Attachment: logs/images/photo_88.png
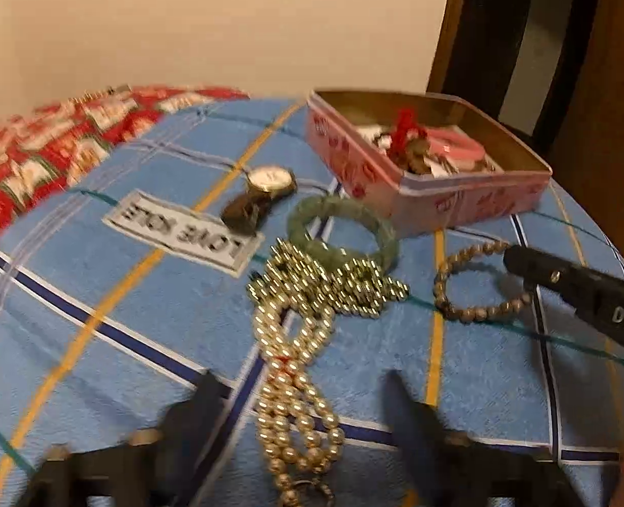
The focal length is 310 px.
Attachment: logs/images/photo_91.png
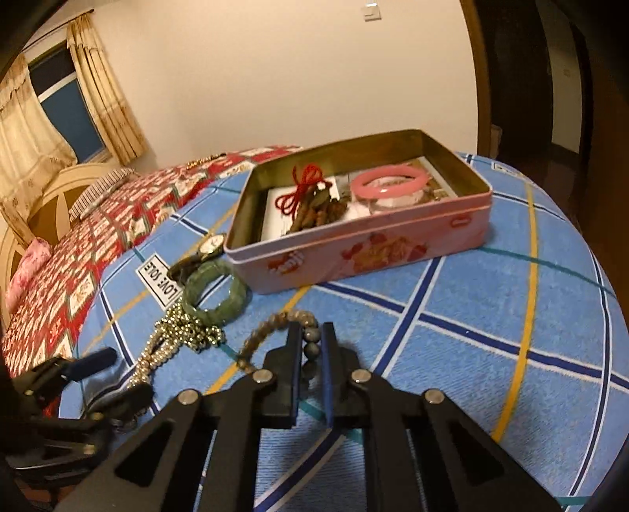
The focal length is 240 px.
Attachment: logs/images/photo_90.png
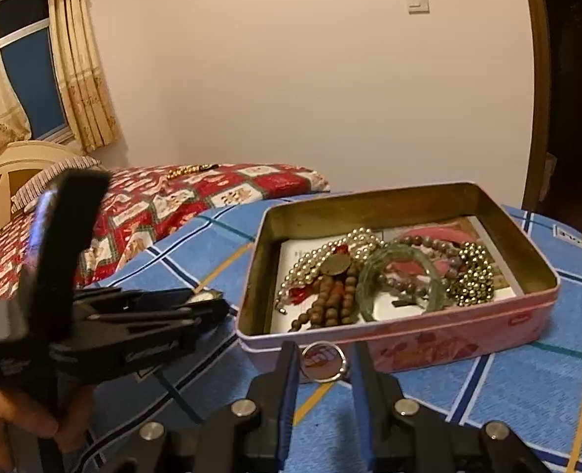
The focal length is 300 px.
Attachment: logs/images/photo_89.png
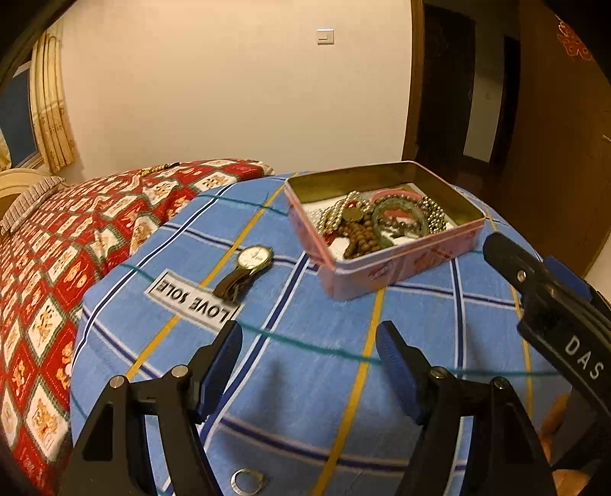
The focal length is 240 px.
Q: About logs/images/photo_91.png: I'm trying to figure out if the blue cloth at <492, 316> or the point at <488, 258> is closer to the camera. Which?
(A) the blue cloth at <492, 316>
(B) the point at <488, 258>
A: A
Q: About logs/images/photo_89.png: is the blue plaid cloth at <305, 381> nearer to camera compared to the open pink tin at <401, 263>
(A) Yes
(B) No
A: A
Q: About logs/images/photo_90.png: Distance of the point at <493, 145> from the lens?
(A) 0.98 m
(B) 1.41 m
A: A
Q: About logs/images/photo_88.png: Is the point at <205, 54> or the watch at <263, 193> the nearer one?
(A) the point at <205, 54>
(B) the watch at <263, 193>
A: B
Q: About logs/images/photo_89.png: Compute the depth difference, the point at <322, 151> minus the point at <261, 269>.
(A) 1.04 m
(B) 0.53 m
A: A
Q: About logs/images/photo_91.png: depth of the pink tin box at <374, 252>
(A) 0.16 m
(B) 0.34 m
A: A
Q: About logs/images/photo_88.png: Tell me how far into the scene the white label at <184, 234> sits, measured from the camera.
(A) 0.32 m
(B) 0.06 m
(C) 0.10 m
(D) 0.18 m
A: D
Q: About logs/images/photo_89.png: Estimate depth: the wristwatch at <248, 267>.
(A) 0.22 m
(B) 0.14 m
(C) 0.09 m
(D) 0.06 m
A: A
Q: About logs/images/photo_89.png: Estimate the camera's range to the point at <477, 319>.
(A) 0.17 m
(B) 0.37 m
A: A
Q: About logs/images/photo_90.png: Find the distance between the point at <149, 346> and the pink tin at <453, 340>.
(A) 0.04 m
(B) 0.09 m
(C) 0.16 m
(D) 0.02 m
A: C
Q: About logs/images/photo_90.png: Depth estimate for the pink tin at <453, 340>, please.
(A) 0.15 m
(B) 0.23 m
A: A
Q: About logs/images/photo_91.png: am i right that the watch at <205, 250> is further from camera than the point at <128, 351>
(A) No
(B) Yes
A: B
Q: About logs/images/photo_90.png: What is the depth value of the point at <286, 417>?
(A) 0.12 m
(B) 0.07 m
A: B
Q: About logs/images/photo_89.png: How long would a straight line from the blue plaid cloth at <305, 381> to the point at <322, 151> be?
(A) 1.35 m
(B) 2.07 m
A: A
